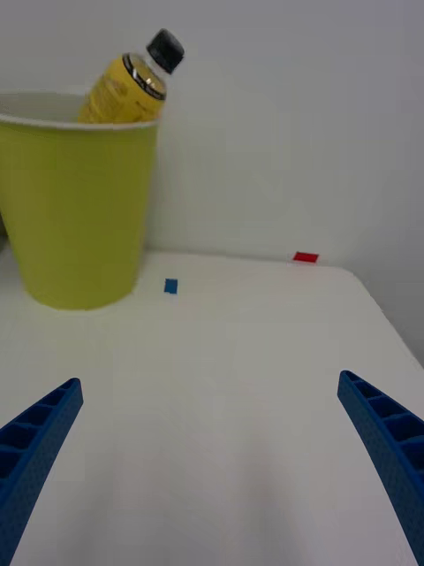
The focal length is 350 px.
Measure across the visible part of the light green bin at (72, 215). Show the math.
Real size: about 27.7 cm
Edges: (71, 307), (79, 96)
Size in the image = sqrt((79 - 71)^2 + (307 - 96)^2) = 211 px
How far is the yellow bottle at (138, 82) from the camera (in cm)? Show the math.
Real size: about 5.9 cm
Edges: (106, 69), (165, 93)
Size in the image = sqrt((165 - 106)^2 + (93 - 69)^2) = 64 px
Distance from the camera = focal length * real size / size in the image = 350 * 5.9 / 64 = 32.3 cm
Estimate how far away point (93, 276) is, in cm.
42.6
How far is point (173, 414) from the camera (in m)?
0.340
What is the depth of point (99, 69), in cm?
43.6
